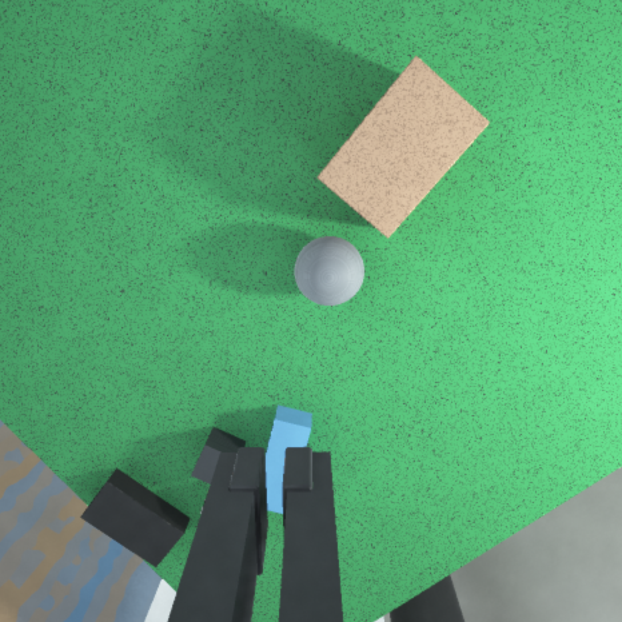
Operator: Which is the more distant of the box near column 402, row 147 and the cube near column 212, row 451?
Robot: The cube
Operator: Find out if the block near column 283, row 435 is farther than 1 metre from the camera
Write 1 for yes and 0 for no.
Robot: 0
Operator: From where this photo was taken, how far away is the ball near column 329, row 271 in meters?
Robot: Approximately 0.390 metres
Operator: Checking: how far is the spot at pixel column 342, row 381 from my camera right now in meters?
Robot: Approximately 0.473 metres
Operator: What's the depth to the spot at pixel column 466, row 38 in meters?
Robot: Approximately 0.397 metres
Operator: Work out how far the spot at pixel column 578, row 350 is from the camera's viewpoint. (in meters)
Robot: Approximately 0.459 metres
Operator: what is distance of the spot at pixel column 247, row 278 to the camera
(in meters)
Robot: Approximately 0.451 metres
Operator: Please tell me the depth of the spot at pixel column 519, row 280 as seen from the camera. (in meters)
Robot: Approximately 0.445 metres
